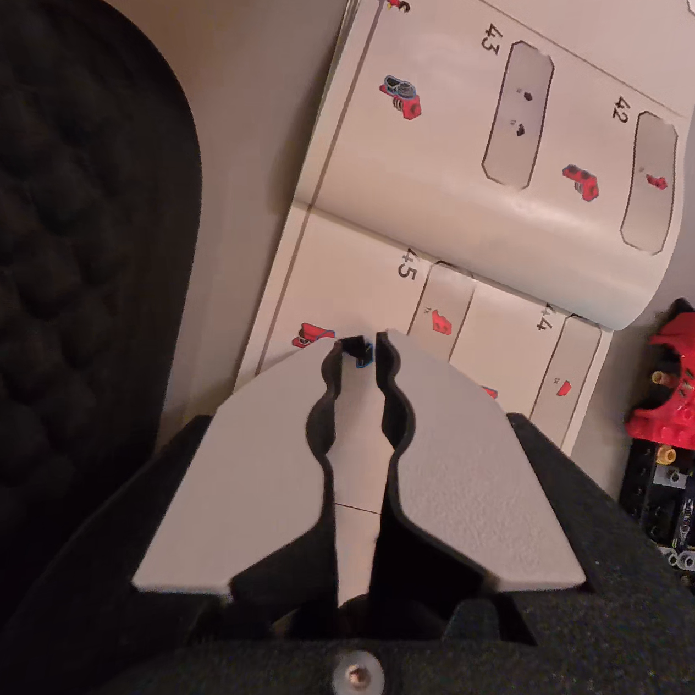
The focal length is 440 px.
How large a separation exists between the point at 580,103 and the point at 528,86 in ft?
0.07

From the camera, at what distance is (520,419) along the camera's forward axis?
3.56 inches

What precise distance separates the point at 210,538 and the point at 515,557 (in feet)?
0.15

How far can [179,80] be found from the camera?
5.46 inches

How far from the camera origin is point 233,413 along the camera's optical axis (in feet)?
0.31

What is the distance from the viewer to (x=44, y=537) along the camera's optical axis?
11.9cm

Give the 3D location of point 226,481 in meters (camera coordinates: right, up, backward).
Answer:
(-0.021, -0.024, -0.078)

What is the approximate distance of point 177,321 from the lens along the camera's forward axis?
137 mm

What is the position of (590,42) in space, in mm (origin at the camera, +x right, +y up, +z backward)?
(85, 105, -158)

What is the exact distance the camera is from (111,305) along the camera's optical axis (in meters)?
0.12

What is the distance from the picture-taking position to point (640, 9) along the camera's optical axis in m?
0.16

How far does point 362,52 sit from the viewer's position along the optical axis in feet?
0.45

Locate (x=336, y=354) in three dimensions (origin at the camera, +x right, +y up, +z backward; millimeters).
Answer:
(-3, -2, -117)

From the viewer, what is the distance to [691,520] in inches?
6.90
